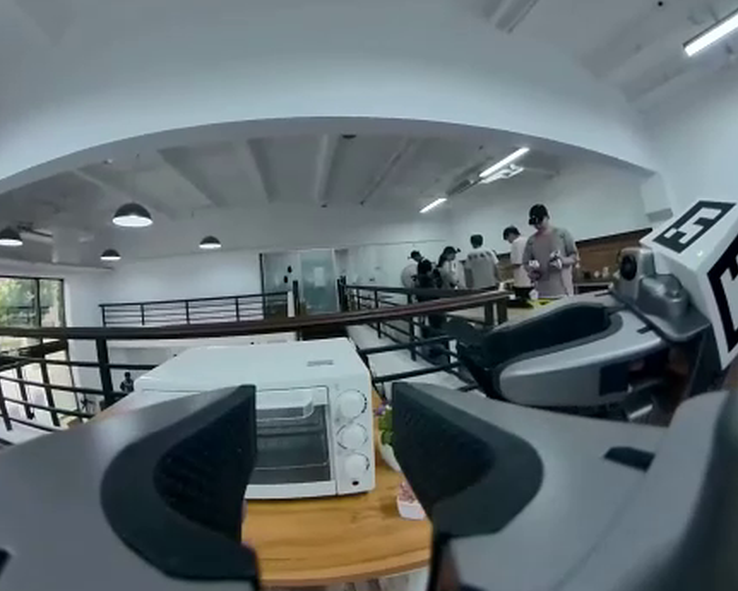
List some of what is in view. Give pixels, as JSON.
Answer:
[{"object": "oven", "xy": [279, 420]}]

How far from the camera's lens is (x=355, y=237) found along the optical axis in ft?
19.616

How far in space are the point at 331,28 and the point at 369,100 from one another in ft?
2.037

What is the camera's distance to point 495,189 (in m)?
5.381

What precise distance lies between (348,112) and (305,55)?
0.480 meters

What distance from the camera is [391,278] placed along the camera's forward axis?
20.693ft

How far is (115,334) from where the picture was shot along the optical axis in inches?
40.12

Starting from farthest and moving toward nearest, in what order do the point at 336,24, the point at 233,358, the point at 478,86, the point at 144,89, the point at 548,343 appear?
the point at 478,86 > the point at 336,24 > the point at 144,89 > the point at 233,358 > the point at 548,343

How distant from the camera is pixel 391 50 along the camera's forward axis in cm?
126.2

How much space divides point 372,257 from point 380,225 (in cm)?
82.0

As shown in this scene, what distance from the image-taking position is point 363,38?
1200mm

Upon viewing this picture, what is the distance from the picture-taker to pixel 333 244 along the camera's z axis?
587.6 centimetres

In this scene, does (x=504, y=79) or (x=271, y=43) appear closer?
(x=271, y=43)

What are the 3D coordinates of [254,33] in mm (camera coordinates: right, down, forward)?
(-653, -1617, 1008)

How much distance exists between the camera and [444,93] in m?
1.398

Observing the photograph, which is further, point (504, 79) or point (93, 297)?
point (93, 297)

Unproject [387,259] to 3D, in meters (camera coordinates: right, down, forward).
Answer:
(0.467, -0.870, 6.258)

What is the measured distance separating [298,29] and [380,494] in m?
2.180
